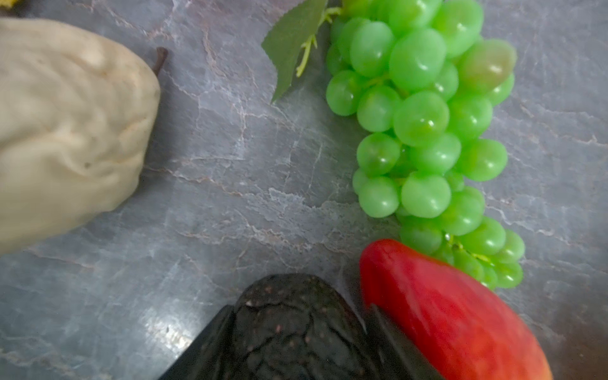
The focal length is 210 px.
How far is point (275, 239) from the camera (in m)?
0.114
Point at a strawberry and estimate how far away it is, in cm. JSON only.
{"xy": [444, 322], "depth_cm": 7.3}
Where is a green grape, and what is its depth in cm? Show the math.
Location: (424, 131)
Opposite edges: (407, 99), (434, 137)
Apparent size = sqrt((434 - 407)^2 + (137 - 99)^2) = 47 px
Actual size ≈ 1.6 cm
Distance from the camera = focal length * actual size / apparent size = 210 * 1.6 / 47 = 7.1 cm
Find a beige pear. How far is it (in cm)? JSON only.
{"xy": [66, 125], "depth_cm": 6.1}
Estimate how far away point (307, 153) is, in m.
0.123
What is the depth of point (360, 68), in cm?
8.7
